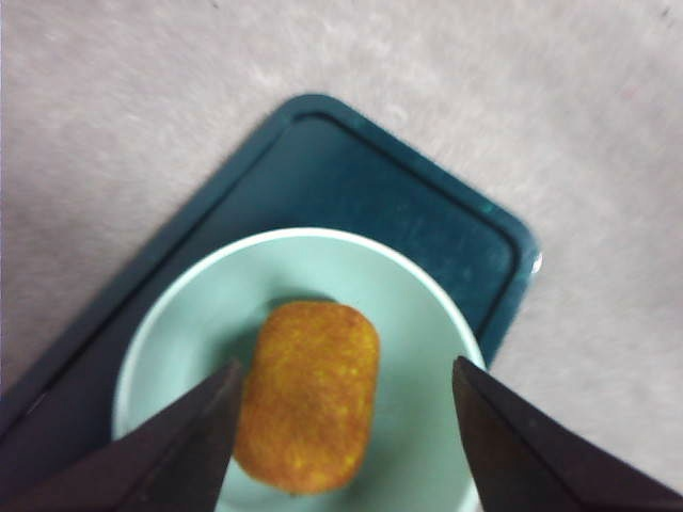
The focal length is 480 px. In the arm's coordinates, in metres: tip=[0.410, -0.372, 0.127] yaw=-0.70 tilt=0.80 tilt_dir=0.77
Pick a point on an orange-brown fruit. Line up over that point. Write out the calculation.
Orange-brown fruit: at (307, 395)
Spot straight below the gripper: (337, 403)
Gap right in the image ≈ -0.010 m
Gap up in the image ≈ 0.003 m
Image right, in the arm's axes = (cos(yaw), sin(yaw)) = (cos(-0.70), sin(-0.70)) = (0.765, -0.644)
Image up, in the arm's axes = (-sin(yaw), cos(yaw)) = (0.644, 0.765)
Move = gap right × image right + gap up × image up = -0.010 × (0.765, -0.644) + 0.003 × (0.644, 0.765) = (-0.006, 0.009) m
Target = tip + move = (0.410, -0.372) + (-0.006, 0.009) = (0.404, -0.363) m
Distance to move = √((-0.006)² + 0.009²) = 0.011 m
Already lined up (within 0.02 m)? 0.011 < 0.02, so yes
